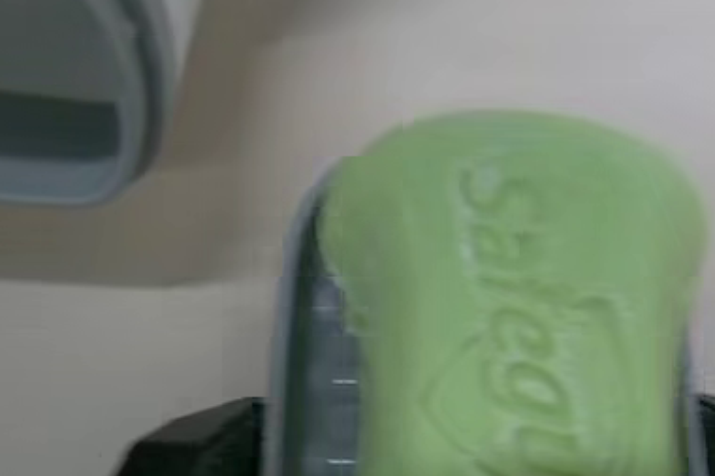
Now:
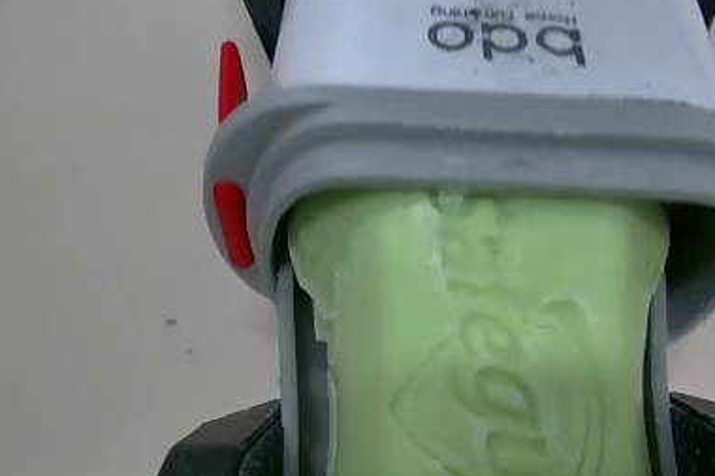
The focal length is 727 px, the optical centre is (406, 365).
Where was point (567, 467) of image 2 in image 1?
moved
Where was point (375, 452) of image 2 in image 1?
moved
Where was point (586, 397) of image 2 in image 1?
moved
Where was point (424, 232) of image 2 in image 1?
moved
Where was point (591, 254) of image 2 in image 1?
moved
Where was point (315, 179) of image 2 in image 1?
moved
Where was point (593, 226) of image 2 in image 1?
moved
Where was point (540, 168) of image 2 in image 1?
moved
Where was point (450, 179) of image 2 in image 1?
moved
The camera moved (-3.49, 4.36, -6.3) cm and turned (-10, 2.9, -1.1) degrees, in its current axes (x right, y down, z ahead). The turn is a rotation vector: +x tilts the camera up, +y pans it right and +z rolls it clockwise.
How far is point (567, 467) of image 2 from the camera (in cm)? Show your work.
In image 1: it moved, so can't triangulate
Estimated depth: about 7.3 cm
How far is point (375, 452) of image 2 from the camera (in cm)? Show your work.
In image 1: it moved, so can't triangulate
Estimated depth: about 7.5 cm
